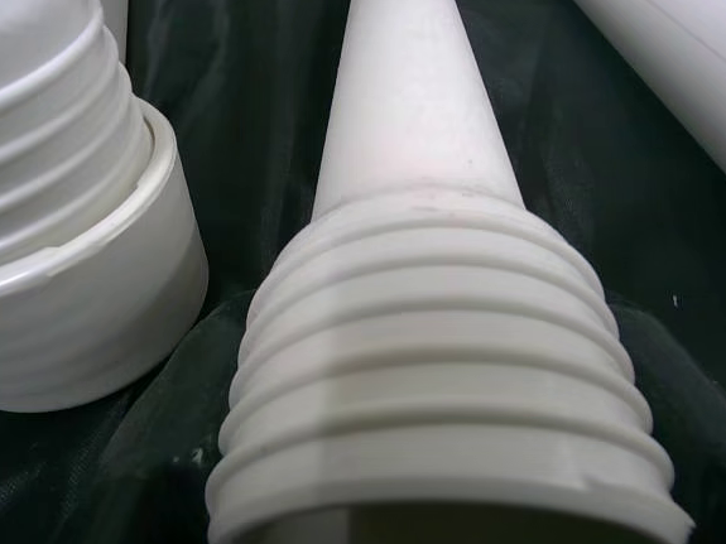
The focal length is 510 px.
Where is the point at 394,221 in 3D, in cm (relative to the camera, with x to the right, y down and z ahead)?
(0.4, -0.6, 5.9)

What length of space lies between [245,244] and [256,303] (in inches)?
2.30

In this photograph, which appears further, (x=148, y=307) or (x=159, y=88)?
(x=159, y=88)

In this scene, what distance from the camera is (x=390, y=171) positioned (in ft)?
0.247

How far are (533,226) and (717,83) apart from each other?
0.117 meters

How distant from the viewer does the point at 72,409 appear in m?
0.094

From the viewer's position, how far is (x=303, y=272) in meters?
0.062

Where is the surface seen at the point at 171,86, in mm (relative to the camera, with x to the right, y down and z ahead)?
(-65, -63, 171)

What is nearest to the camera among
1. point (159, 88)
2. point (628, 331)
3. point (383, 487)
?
point (383, 487)

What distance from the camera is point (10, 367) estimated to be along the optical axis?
0.249 feet

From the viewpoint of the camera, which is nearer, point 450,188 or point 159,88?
point 450,188

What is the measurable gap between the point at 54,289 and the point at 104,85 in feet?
0.090

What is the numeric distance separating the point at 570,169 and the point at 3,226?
142 mm

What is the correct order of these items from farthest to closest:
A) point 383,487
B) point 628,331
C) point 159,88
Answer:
1. point 159,88
2. point 628,331
3. point 383,487

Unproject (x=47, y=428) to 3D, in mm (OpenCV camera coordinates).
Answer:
(-57, 28, 93)

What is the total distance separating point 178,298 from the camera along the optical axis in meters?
0.092

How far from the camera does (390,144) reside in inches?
3.17

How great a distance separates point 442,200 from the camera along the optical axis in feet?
0.202

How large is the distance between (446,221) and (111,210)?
46mm

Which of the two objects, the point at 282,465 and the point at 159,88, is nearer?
the point at 282,465

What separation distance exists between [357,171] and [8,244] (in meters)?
0.047

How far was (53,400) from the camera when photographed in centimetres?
8.8

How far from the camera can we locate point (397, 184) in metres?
0.073
